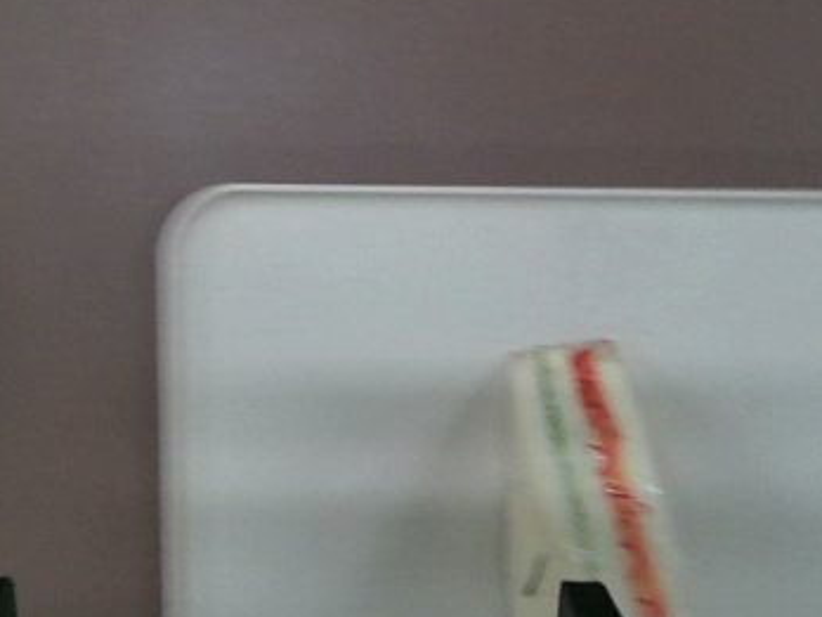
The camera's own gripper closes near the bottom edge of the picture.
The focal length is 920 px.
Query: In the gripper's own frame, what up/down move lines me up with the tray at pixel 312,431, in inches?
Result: Down: 2 inches.
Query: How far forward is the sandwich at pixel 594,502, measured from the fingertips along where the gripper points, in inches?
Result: 9 inches.
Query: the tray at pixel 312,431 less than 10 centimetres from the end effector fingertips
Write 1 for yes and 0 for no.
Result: 0
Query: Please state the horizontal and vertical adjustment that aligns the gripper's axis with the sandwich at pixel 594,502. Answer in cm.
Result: Right: 11 centimetres, then down: 7 centimetres.
